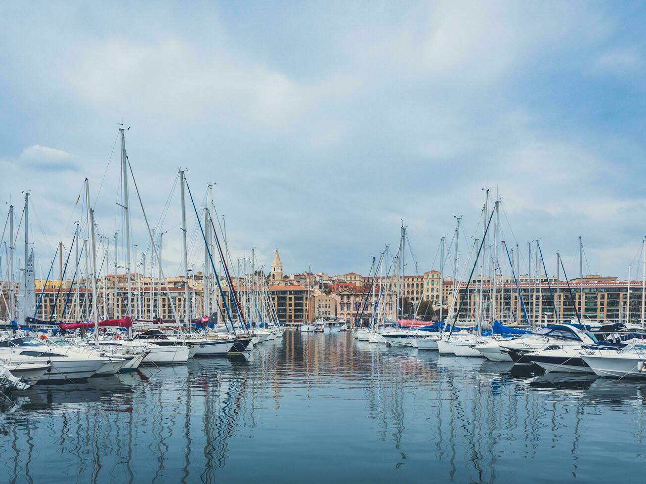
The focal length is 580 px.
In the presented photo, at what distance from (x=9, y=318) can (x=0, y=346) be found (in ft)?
101

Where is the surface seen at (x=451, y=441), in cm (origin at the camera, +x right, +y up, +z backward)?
(332, -517, -1501)

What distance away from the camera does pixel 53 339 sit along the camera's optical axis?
97.1 feet

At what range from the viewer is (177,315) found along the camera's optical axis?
3410 cm

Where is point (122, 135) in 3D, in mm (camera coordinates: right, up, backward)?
(-11507, 6146, -33422)

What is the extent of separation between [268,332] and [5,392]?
4682 centimetres

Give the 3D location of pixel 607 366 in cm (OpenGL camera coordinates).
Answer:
(1382, -604, -2820)

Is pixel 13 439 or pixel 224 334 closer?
pixel 13 439

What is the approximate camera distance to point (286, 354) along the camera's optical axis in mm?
47784

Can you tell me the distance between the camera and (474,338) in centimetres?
4223

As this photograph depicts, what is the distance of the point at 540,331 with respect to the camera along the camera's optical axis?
37.0m

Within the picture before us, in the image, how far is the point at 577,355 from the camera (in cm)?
2981

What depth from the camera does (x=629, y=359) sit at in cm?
2765

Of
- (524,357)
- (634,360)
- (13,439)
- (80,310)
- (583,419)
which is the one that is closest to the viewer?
(13,439)

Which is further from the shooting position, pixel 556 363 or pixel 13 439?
pixel 556 363

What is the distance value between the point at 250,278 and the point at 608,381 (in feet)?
173

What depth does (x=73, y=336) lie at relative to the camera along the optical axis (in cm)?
4027

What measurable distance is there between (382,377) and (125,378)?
12.7 m

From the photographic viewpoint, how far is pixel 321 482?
11695mm

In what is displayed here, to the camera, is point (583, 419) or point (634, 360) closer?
point (583, 419)

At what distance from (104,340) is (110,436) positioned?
19.3 meters

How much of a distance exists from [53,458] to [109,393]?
9.65 m

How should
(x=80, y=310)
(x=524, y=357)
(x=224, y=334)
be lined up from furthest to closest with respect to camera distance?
(x=80, y=310), (x=224, y=334), (x=524, y=357)
